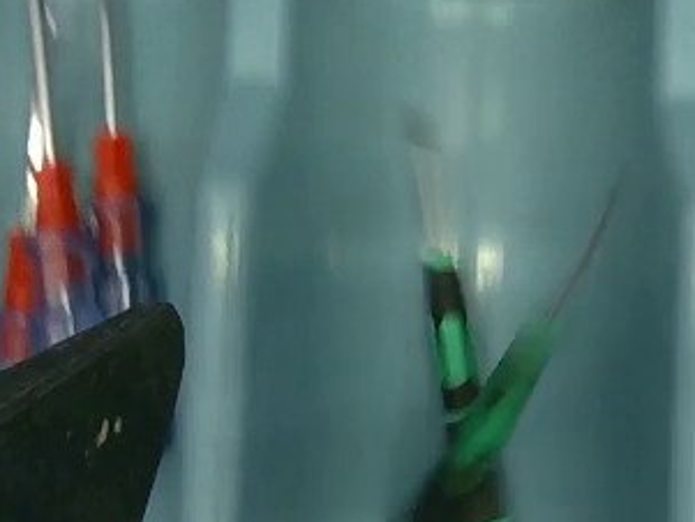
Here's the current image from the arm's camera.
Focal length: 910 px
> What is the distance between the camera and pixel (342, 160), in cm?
Around 27.1 centimeters.
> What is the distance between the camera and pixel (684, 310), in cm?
Around 21.4 centimeters.
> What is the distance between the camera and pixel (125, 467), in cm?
Around 13.5 centimeters.
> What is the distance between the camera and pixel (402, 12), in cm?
Around 27.9 centimeters.
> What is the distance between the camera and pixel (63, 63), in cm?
Around 29.5 centimeters.
